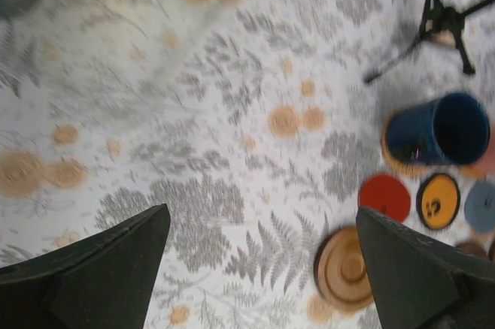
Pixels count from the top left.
### Using the wrist camera's axes, express the position of the navy cup at (x=444, y=116) relative to the cork coaster at (x=341, y=277) as left/right, up/down and forward/back distances. Use cm.
13.8 centimeters to the right, 20.6 centimeters up, 1.0 centimeters forward

### Relative to the red coaster at (x=383, y=195), is the gripper positioned on the left or the right in this image?
Left

### Looking at the frame, which way is the red coaster at (x=383, y=195) from the cork coaster at (x=341, y=277), up or down?
Up

